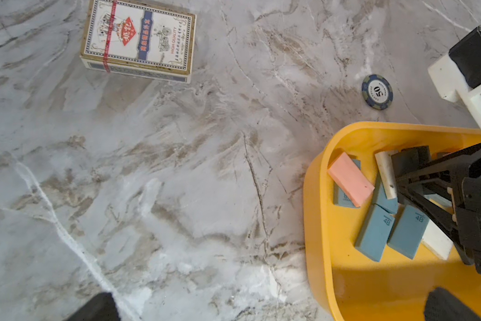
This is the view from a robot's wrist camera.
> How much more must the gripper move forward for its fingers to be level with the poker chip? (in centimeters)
27.3 centimetres
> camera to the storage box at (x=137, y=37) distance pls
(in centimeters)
26.8 centimetres
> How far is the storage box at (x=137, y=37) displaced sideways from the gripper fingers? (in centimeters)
Left: 11.7 centimetres
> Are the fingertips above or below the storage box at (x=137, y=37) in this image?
Below
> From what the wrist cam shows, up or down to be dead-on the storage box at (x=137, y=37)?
Up
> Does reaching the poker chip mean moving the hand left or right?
Right
